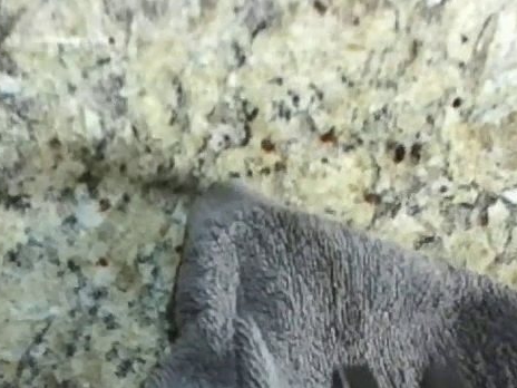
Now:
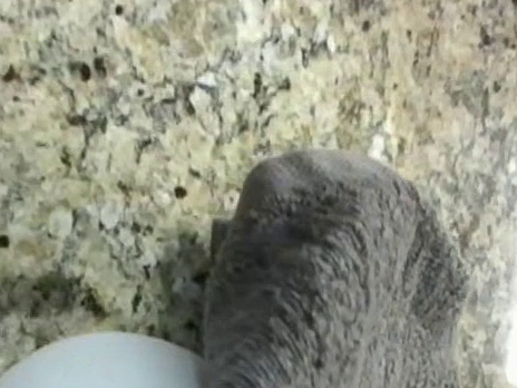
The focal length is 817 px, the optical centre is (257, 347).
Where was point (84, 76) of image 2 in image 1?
[396, 157]
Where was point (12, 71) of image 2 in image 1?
[332, 133]
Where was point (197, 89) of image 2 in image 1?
[499, 202]
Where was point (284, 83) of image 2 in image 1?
out of view
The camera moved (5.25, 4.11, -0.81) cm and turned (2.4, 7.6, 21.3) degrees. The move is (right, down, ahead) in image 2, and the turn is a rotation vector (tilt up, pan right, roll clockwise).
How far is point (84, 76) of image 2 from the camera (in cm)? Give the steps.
Match in image 1: (396, 157)
Lens distortion: small
With the camera's turn undone = (396, 157) rotated by (-2.4, -7.6, -21.3) degrees = (217, 176)
Shift in x = 217 - 84 = 133 px
Pixels from centre = 217 - 257 = -40 px
Depth = (focal length × move right - pixels from centre × move ahead) / shift = (817 × 5.25 - (-40) × (-0.81)) / 133 = (4289.25 - 32.4) / 133 = 4256.85 / 133 = 32.0 cm
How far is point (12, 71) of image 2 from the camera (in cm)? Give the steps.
Match in image 1: (332, 133)
Lens distortion: small
With the camera's turn undone = (332, 133) rotated by (-2.4, -7.6, -21.3) degrees = (150, 175)
Shift in x = 150 - 12 = 138 px
Pixels from centre = 150 - 257 = -107 px
Depth = (focal length × move right - pixels from centre × move ahead) / shift = (817 × 5.25 - (-107) × (-0.81)) / 138 = (4289.25 - 86.67) / 138 = 4202.58 / 138 = 30.5 cm
